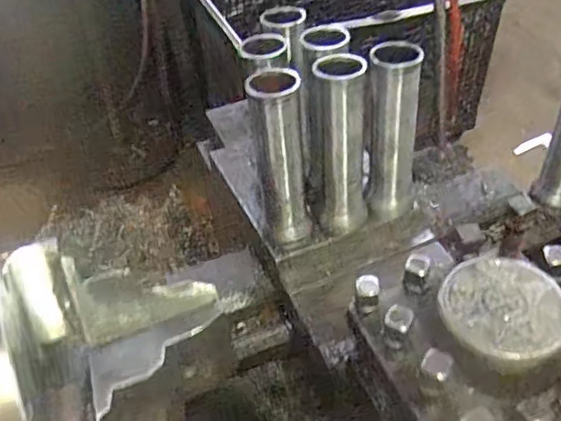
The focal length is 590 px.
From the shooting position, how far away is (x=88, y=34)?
2.20 metres

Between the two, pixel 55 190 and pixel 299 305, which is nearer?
pixel 299 305

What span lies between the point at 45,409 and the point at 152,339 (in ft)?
0.28

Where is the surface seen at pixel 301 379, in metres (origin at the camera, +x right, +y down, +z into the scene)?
(0.024, 0.194, 0.682)

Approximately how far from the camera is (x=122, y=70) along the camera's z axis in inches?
87.75

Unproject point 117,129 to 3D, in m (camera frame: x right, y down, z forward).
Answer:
(-0.628, -0.313, 2.288)

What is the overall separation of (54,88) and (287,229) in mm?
1900

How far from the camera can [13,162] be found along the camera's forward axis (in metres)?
2.35

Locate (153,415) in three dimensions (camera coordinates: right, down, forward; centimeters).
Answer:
(-9.2, 14.9, 43.0)

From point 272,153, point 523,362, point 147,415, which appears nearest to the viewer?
point 523,362

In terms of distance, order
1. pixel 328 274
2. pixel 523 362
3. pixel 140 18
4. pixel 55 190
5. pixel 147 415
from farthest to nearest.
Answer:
pixel 55 190, pixel 140 18, pixel 328 274, pixel 147 415, pixel 523 362

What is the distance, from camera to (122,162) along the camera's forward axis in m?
2.30

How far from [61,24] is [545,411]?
222.5 centimetres

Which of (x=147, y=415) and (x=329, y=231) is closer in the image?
(x=147, y=415)

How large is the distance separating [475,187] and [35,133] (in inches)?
78.06

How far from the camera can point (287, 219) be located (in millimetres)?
637

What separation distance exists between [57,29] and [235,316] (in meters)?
1.87

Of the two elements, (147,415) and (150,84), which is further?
(150,84)

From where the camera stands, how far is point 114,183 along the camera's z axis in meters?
2.33

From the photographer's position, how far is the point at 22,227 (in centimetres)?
241.2

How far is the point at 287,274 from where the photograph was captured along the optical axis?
639mm

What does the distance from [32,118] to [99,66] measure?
342 millimetres

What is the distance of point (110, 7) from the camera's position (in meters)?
2.16
